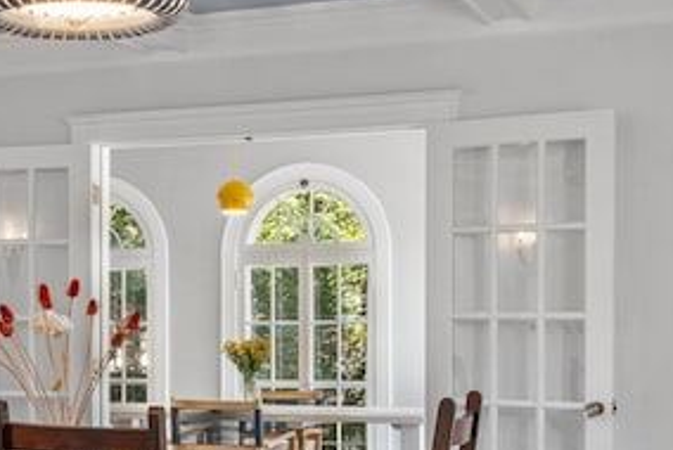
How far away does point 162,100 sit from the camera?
6.35 metres

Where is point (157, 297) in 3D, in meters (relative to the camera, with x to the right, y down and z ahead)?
(-1.27, 0.51, 9.91)

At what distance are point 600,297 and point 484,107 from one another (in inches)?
36.8

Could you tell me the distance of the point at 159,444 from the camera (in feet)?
9.20

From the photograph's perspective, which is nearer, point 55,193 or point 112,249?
point 55,193

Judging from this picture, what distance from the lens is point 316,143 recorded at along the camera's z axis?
380 inches

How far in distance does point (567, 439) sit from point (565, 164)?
109cm

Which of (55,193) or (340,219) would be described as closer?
(55,193)

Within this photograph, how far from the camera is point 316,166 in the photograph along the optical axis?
381 inches

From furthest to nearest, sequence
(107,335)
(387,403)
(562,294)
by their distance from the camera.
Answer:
(387,403)
(107,335)
(562,294)

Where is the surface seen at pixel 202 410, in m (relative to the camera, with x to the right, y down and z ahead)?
(-0.65, 0.91, 6.83)

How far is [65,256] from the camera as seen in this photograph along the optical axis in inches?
254

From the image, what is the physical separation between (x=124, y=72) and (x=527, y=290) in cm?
210

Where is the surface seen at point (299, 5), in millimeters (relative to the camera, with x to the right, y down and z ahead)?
(-160, -922, 6033)

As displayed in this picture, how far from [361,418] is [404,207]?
1.47 m

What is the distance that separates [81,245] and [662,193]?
8.34 feet

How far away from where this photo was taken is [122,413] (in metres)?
9.41

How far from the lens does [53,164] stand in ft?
21.1

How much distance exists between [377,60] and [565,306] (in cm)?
131

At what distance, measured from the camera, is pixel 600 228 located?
5.58 m

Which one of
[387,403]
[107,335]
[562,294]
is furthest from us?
[387,403]

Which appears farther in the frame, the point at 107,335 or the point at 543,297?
the point at 107,335

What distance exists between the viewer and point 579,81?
5811mm
